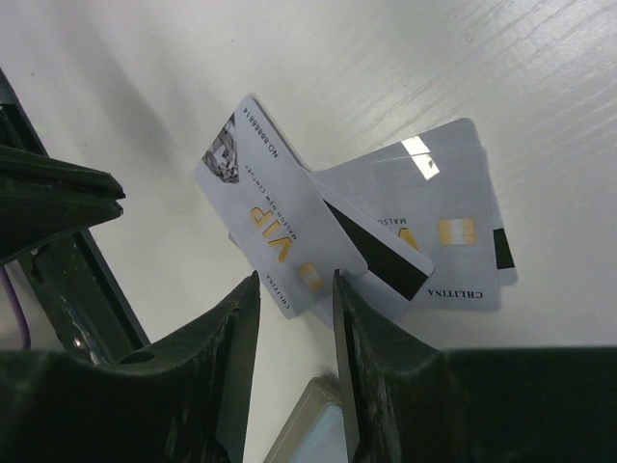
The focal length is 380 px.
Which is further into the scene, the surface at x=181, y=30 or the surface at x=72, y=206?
surface at x=181, y=30
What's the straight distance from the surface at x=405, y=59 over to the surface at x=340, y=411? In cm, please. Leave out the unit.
14.1
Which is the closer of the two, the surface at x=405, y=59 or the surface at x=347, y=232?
surface at x=405, y=59
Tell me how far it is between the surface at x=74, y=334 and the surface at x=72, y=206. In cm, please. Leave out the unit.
24.7
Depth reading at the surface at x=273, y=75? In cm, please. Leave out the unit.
14.7
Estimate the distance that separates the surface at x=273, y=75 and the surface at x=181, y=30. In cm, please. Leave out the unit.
5.6
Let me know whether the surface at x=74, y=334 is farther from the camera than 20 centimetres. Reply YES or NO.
YES
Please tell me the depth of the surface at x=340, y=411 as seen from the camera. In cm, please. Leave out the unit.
16.4
